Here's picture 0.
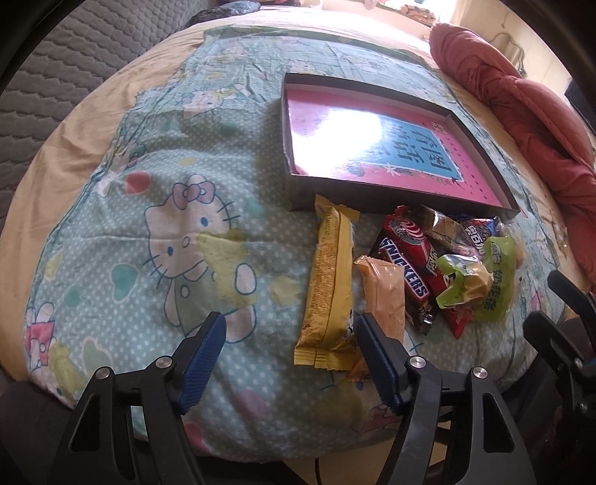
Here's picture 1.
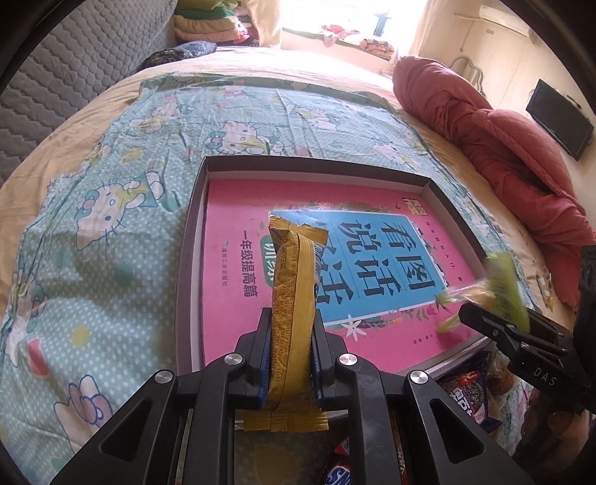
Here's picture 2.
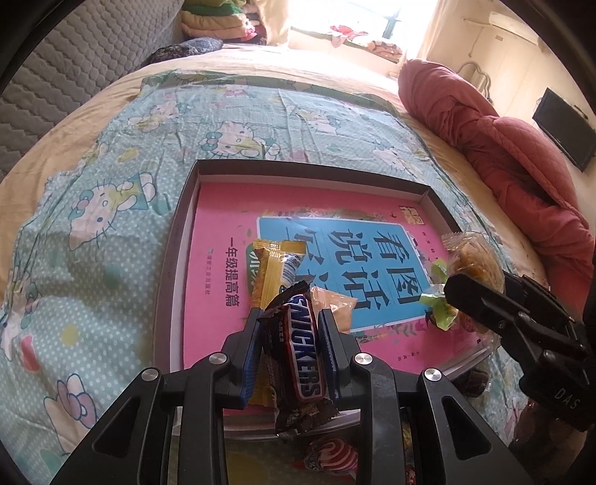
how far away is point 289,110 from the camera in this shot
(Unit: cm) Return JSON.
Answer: {"estimate_cm": 37.5}
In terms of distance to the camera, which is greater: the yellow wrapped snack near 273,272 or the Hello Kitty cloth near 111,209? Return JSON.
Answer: {"estimate": "Hello Kitty cloth"}
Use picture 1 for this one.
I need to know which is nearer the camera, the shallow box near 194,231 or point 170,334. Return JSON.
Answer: {"estimate": "point 170,334"}
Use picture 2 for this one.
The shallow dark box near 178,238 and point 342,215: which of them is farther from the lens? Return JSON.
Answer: {"estimate": "point 342,215"}
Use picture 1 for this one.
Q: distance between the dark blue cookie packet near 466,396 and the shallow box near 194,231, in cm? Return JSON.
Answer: {"estimate_cm": 24.0}
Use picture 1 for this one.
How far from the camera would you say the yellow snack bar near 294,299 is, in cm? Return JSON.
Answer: {"estimate_cm": 10.0}
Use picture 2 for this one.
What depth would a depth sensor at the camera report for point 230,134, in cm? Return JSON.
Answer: {"estimate_cm": 28.8}
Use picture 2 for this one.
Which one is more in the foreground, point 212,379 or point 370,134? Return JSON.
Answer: {"estimate": "point 212,379"}
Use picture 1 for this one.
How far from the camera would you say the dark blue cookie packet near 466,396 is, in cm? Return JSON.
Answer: {"estimate_cm": 10.8}
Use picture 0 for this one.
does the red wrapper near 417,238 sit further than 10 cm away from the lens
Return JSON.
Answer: {"estimate": true}
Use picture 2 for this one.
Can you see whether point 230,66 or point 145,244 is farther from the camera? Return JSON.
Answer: {"estimate": "point 230,66"}
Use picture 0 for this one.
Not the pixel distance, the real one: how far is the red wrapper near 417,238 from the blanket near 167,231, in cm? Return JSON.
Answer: {"estimate_cm": 19.2}
